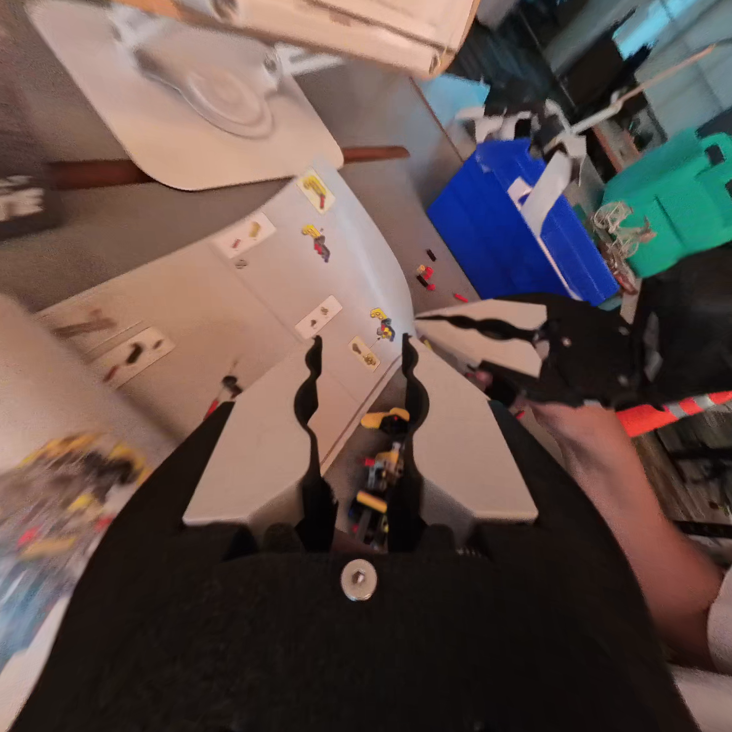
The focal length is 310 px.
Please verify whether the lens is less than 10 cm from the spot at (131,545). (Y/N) Y.
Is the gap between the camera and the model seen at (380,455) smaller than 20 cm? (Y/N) N.
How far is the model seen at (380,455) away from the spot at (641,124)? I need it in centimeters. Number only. 510.2
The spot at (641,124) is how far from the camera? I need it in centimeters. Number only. 336.4
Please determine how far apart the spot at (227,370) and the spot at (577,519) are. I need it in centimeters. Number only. 21.1
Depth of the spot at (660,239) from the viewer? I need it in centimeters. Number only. 98.0
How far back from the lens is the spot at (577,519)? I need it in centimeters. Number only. 6.2
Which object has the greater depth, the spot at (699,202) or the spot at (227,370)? spot at (699,202)
